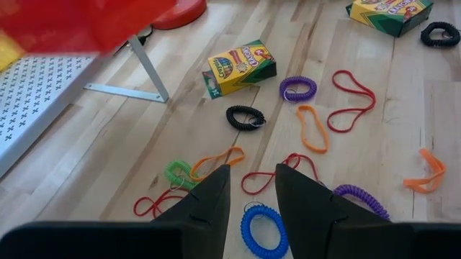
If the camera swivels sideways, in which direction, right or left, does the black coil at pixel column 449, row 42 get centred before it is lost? right
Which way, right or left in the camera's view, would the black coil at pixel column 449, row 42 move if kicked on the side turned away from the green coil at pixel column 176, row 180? left
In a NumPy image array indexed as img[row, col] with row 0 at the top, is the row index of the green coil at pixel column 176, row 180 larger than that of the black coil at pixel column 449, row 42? yes
